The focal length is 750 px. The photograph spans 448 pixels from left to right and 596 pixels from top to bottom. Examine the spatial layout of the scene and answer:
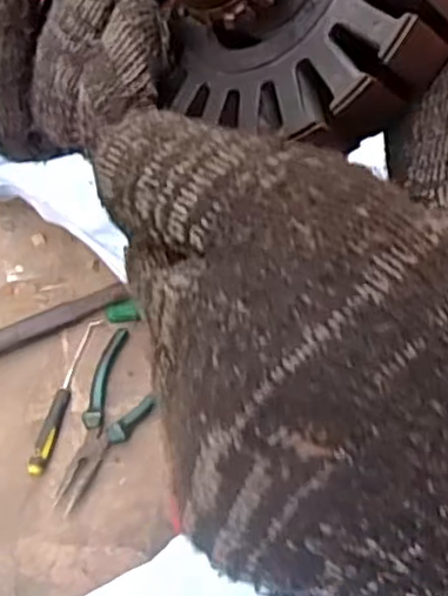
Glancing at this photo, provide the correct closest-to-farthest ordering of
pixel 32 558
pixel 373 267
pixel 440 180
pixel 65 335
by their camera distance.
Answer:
pixel 373 267
pixel 440 180
pixel 32 558
pixel 65 335

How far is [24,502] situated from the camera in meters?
0.690

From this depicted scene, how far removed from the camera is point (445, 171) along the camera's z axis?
0.159 meters

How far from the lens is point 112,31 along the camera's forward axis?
173 mm

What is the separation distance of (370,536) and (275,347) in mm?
40

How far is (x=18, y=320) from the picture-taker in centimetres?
74.2

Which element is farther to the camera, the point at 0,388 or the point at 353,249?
the point at 0,388

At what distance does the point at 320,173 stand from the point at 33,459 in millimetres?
614

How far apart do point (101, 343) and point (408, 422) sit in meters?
0.643

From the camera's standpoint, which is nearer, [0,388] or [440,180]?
[440,180]

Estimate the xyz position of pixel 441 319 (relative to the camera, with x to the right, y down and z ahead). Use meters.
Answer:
(0.036, 0.004, 0.130)

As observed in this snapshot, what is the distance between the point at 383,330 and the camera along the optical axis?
0.127 m

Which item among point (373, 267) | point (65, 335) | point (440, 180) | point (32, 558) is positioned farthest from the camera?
point (65, 335)

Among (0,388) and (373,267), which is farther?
(0,388)

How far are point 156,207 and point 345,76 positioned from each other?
4.5 cm

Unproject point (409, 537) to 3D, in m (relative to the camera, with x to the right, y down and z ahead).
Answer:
(0.033, 0.043, 0.136)

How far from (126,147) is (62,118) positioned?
0.048m

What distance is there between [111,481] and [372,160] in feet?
1.968

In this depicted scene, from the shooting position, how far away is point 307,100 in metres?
0.158

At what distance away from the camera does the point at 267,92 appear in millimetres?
166

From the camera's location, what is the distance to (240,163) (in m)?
0.138

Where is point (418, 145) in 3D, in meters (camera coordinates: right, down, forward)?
(0.039, -0.031, 0.162)

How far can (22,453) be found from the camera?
0.707 metres
